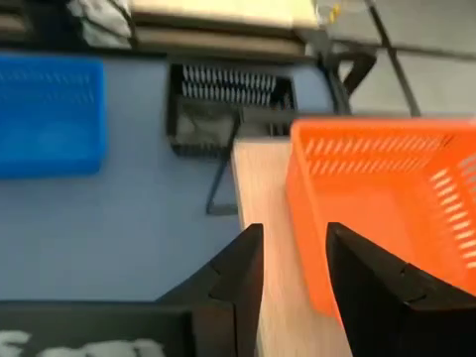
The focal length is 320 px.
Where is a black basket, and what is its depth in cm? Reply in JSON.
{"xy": [216, 89], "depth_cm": 40.6}
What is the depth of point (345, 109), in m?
0.45
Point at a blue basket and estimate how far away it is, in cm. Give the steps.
Position in the image: (25, 102)
Opposite edges: (25, 57), (25, 177)
Apparent size = 177 - 57 = 120 px
Physical size ~ 11.7 cm
Distance from the camera = focal length * physical size / apparent size = 320 * 11.7 / 120 = 31.2 cm
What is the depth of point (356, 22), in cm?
205.1
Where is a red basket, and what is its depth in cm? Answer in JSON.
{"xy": [408, 178], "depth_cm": 26.7}
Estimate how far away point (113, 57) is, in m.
0.40
